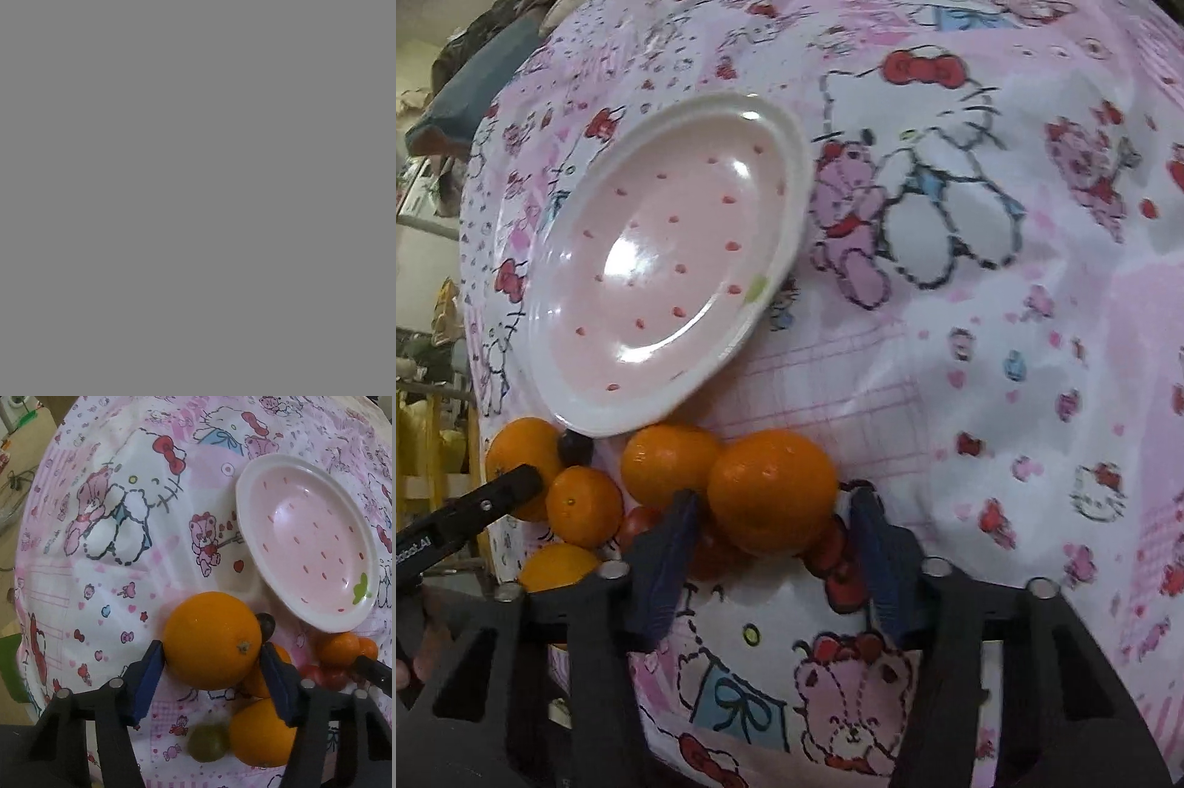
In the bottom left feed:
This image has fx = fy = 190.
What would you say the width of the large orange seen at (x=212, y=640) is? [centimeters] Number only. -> 5.7
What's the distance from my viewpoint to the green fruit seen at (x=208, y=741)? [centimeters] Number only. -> 11.0
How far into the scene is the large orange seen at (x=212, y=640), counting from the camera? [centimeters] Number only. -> 9.9
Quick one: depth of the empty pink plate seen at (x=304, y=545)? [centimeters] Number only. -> 18.0
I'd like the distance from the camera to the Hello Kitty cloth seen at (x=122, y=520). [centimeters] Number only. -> 12.0
